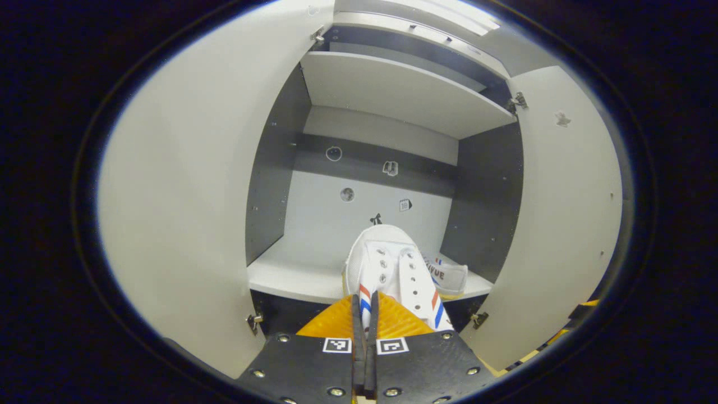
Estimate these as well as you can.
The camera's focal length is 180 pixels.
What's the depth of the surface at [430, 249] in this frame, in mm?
557 millimeters.
